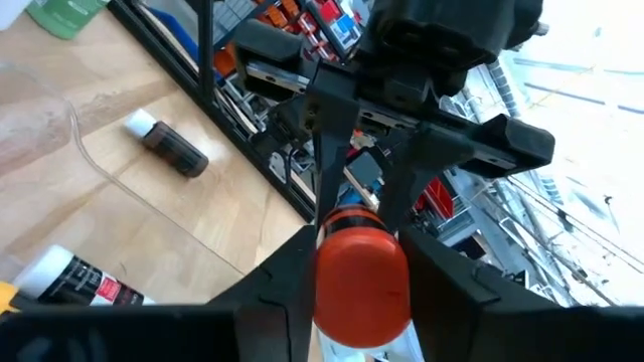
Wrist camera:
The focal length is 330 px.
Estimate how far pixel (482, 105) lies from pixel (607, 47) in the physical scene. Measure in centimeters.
Estimated: 134.9 cm.

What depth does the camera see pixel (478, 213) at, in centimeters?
About 435.2 cm from the camera.

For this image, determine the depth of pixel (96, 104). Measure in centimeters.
Depth: 34.8 cm.

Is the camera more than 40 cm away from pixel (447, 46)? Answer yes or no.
no

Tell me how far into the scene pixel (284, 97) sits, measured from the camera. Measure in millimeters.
I'd say 202 mm.

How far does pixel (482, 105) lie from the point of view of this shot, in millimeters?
I'd estimate 3845 mm.

